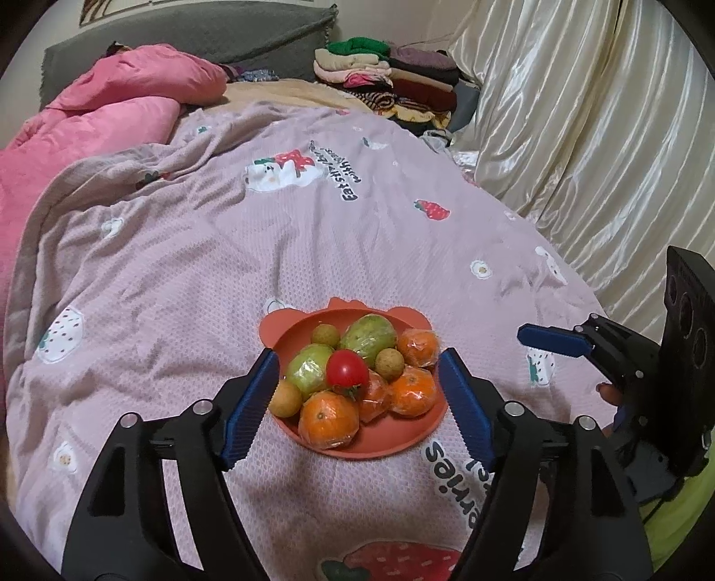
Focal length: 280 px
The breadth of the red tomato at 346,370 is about thirty millimetres.
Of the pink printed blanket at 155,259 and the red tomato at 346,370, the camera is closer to the red tomato.
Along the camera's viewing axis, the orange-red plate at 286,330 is two hundred nineteen millimetres out.
